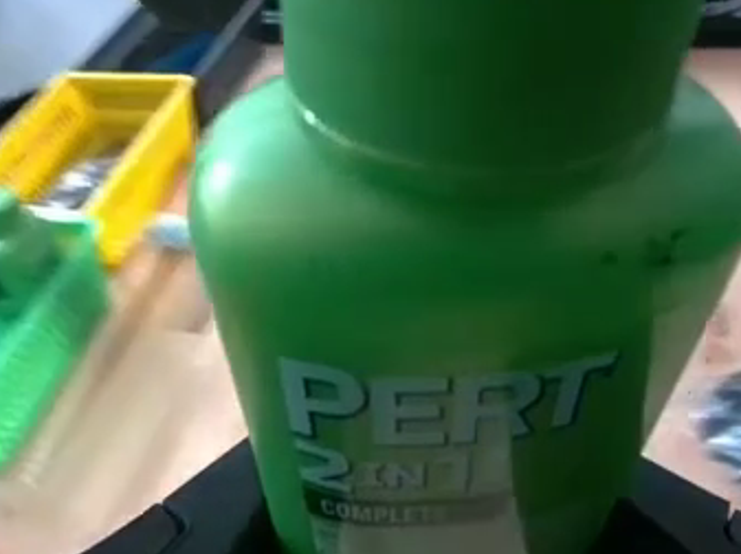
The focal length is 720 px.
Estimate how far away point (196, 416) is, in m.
0.380
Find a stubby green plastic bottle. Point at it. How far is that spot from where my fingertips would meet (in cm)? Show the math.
Where the fingertips would meet: pixel (424, 460), depth: about 11.0 cm
Stubby green plastic bottle: pixel (473, 209), depth: about 4.6 cm
Forward = object depth - fingertip depth = 4.6 - 11.0 = -6.4 cm
Right of the fingertips: about -0.3 cm
Down from the fingertips: about -2.7 cm
Straight-line distance = sqrt(forward^2 + right^2 + down^2) = sqrt((-6.4)^2 + (-0.3)^2 + (-2.7)^2) = 7.0 cm
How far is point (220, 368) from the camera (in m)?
0.400
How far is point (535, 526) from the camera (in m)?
0.070
